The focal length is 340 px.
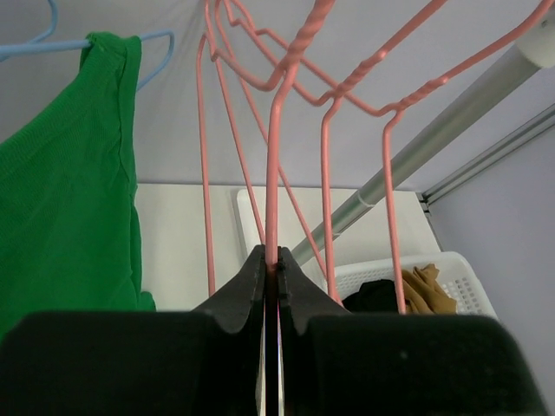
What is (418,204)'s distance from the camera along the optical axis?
33.66 inches

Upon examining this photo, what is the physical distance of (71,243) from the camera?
263mm

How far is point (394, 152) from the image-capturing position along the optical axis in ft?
2.217

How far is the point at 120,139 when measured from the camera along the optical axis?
0.254 metres

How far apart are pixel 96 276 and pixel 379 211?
0.619 m

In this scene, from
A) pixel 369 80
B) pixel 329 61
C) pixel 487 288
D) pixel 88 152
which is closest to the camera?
pixel 88 152

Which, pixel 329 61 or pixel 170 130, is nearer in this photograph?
pixel 329 61

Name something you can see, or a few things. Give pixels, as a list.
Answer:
- bare pink hanger [276, 155]
- blue hanger [43, 45]

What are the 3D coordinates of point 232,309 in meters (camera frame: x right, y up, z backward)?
(-0.011, -0.024, -0.080)

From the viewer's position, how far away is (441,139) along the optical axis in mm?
237

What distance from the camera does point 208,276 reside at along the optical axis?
20.87 inches

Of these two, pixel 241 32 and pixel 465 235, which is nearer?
pixel 241 32

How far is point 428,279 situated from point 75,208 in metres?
0.539

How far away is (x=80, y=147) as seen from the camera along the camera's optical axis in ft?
0.703

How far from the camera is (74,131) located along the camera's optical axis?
20.2cm

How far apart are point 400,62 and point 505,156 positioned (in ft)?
1.486

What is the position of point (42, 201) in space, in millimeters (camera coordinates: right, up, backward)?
(-144, 6, -204)

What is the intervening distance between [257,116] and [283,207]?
0.234m
